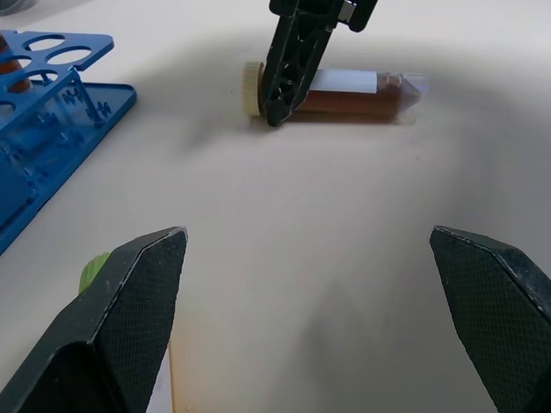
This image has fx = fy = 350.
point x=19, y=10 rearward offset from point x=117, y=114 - 0.21 metres
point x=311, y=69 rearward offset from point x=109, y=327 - 0.15 metres
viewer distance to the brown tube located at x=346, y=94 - 0.23 metres
